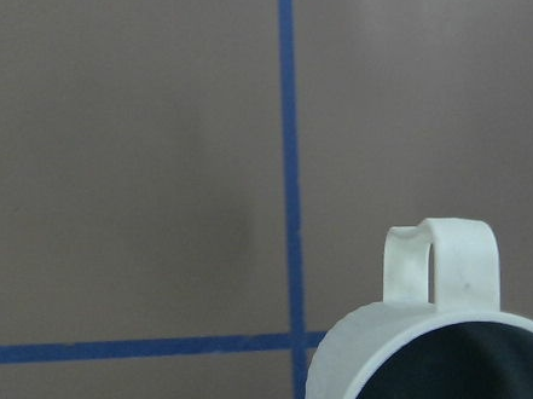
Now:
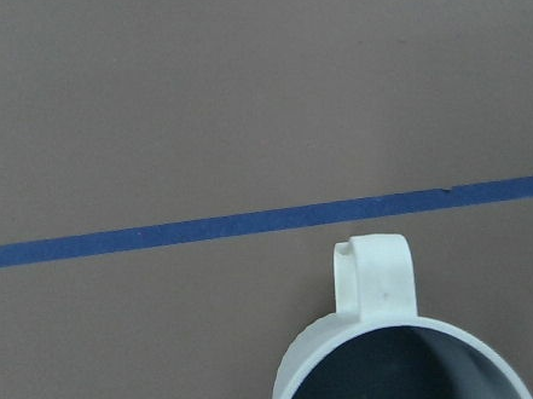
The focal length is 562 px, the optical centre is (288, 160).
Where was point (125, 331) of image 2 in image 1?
out of view
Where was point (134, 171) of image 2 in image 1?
out of view
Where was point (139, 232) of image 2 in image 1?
out of view
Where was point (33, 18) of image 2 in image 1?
out of view
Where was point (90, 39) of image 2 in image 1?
out of view
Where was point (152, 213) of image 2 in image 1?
out of view
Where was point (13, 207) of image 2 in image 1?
out of view
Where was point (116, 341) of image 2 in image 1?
out of view
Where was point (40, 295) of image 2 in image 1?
out of view
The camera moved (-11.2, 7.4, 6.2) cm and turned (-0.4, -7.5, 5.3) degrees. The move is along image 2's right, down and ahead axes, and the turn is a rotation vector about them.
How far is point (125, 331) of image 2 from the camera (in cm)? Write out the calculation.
In image 1: out of view, so can't triangulate
Depth by eye ≈ 25.3 cm
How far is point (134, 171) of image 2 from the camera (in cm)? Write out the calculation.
In image 1: out of view, so can't triangulate
Depth by eye ≈ 26.5 cm
